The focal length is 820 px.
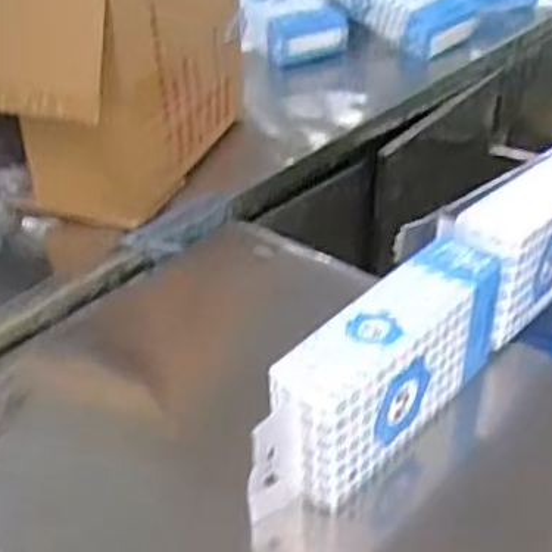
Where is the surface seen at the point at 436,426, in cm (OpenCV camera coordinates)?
(19.7, 18.4, 99.7)

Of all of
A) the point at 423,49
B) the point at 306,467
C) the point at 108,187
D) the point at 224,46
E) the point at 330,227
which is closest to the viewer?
the point at 306,467

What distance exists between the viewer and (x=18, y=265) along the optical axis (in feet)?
4.472

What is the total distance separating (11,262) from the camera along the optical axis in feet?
4.454

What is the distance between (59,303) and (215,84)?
0.531 m

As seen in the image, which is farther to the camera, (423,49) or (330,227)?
(423,49)

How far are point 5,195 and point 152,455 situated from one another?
22.81 inches

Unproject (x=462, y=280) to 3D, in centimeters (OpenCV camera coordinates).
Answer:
(21.0, 0.7, 93.7)

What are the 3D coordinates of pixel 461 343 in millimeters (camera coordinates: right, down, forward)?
(218, 81, 967)

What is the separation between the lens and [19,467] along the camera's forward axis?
3.232 feet

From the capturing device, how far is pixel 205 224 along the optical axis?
1.395 meters

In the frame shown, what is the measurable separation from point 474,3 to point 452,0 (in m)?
0.069

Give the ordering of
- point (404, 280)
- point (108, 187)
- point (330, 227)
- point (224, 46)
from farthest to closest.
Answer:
point (330, 227) → point (224, 46) → point (108, 187) → point (404, 280)

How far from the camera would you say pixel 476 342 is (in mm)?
1005

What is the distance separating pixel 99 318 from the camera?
1.205m

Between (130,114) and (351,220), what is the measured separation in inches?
24.57

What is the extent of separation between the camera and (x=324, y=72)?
2.056 meters

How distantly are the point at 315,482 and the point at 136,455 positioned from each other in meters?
0.314

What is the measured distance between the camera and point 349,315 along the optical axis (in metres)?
0.903

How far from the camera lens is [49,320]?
3.834ft

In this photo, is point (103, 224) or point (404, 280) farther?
point (103, 224)

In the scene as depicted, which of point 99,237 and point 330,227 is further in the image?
point 330,227

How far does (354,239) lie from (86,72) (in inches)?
29.13
